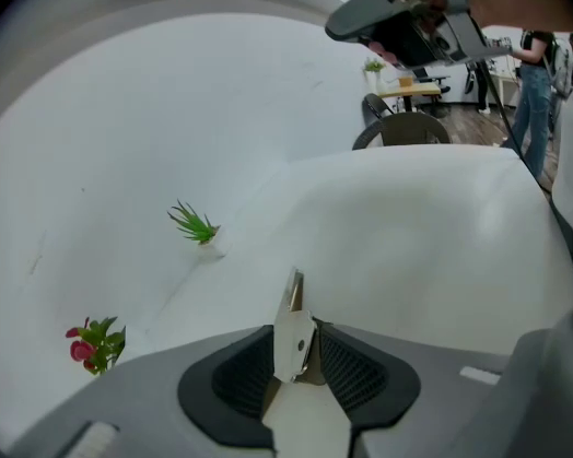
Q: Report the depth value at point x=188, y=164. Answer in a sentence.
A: That's 34.1 centimeters.
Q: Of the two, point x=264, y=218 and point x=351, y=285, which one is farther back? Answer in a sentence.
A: That would be point x=264, y=218.
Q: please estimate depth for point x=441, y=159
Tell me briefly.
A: About 21.8 centimeters.
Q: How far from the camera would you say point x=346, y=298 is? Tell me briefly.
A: Looks like 15.1 centimeters.
